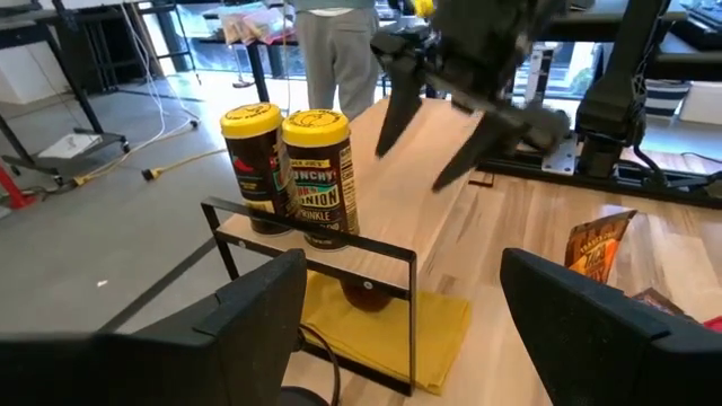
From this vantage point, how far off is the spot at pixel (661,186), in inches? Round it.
Around 23 inches.
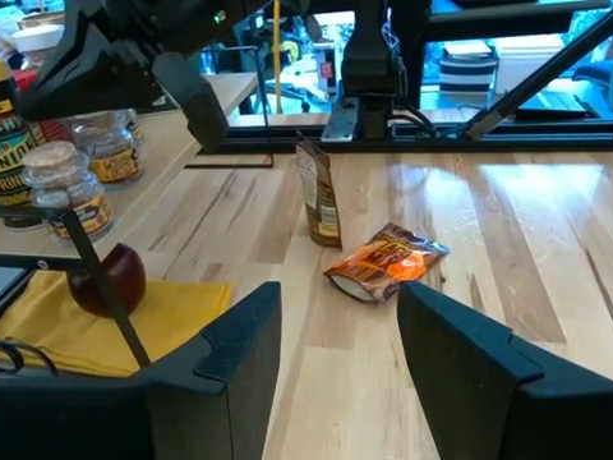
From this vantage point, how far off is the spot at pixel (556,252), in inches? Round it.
Around 17 inches.
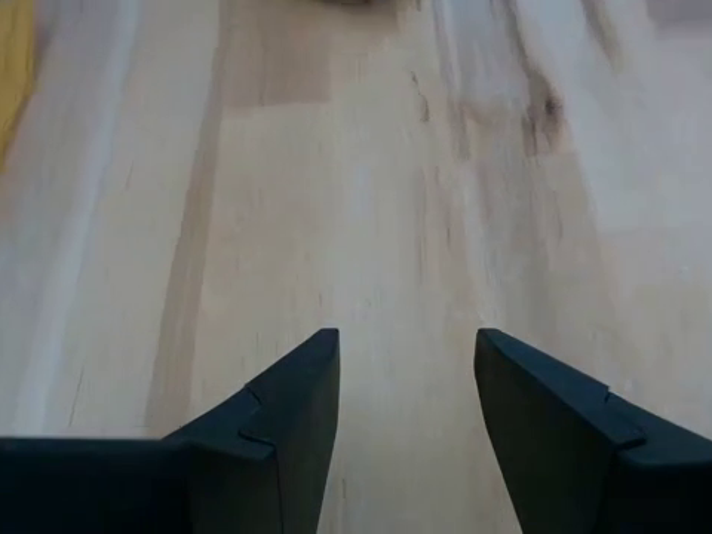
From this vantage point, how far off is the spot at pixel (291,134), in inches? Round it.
Around 7 inches.
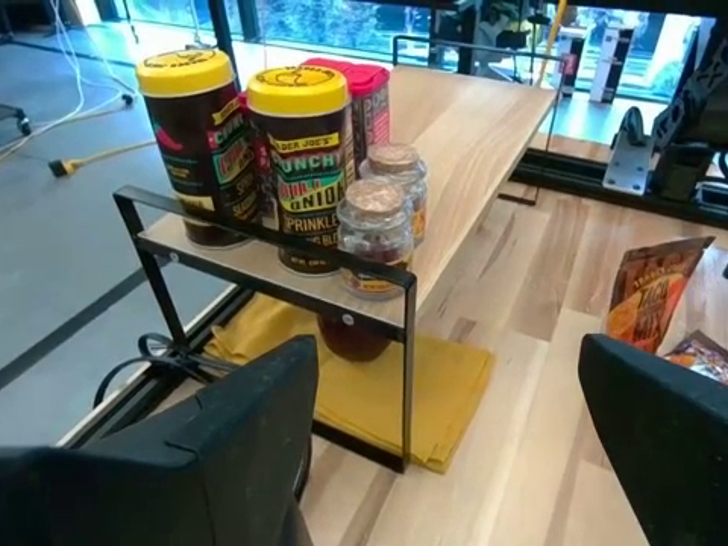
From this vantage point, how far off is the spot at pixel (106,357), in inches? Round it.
Around 59 inches.
